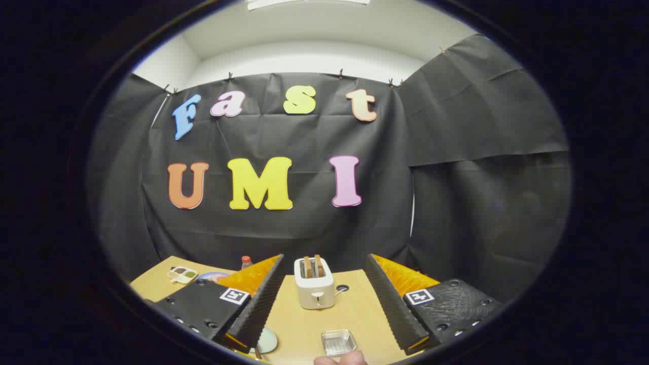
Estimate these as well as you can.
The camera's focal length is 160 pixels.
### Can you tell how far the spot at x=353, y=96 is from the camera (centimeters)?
Somewhere near 96.5 cm.

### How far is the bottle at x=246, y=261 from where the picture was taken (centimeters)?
Around 45.3 cm.

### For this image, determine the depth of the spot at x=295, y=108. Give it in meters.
The camera is 0.887 m from the spot at x=295, y=108.

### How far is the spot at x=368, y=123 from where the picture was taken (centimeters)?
It's 96.4 cm away.

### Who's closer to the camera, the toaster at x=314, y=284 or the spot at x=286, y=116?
Looks like the toaster at x=314, y=284.

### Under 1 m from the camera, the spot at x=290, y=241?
yes

